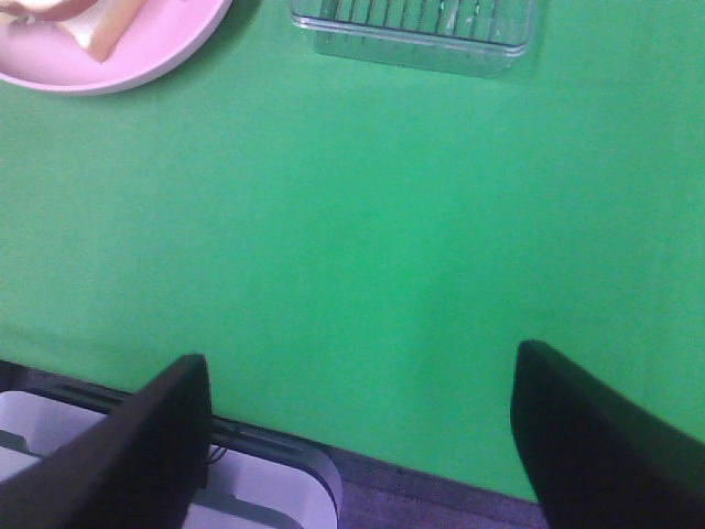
> From where the fingers are now, what move reaches the bread at (101, 24)? Give all three directions.
left: 6 in, up: 3 in, forward: 11 in
> In a straight line, how far is the pink plate at (40, 57) from the fingertips?
13 in
